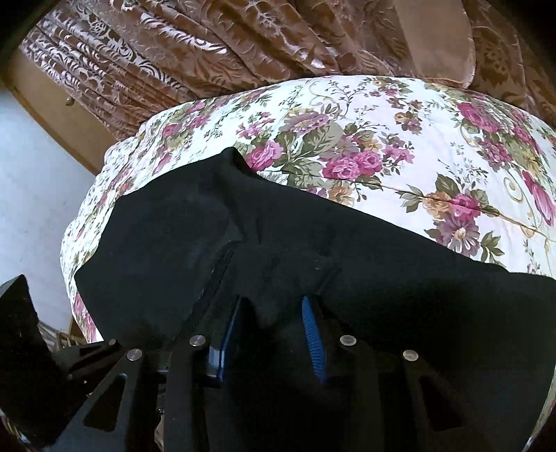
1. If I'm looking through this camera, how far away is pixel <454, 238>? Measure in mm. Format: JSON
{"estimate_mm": 120}
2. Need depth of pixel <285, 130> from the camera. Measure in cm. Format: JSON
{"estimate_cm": 24.1}
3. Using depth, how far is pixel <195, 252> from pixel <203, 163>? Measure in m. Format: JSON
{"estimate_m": 0.095}
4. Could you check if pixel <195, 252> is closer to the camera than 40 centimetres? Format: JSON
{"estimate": true}
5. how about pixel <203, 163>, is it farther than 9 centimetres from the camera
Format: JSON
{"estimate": true}
